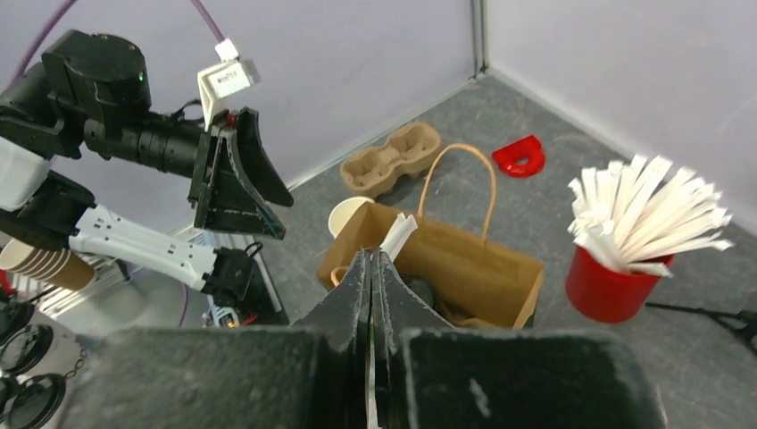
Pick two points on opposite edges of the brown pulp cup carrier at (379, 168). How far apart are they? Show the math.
True size ≈ 21.5 cm
Opposite edges: (347, 187), (438, 135)
Size in pixels = sqrt((438 - 347)^2 + (187 - 135)^2) = 105 px
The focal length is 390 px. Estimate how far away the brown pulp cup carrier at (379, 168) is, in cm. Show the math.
Depth = focal length * true size / size in pixels = 390 * 21.5 / 105 = 79.9 cm
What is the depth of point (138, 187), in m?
0.821
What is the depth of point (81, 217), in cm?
54.8
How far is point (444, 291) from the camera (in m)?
0.552
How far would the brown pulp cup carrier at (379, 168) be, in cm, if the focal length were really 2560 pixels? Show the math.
Depth = focal length * true size / size in pixels = 2560 * 21.5 / 105 = 524.2 cm
